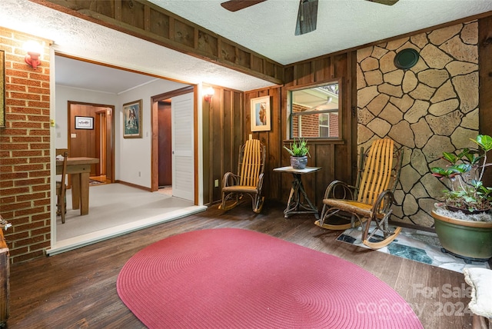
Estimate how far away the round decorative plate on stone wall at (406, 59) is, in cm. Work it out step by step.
Opposite edges: (394, 59), (418, 59)
Actual size ≈ 31.4 cm
Size in the image = 418 − 394 = 24 px
Focal length ≈ 230 px
Depth = focal length × actual size / size in the image = 230 × 31.4 / 24 = 300.9 cm
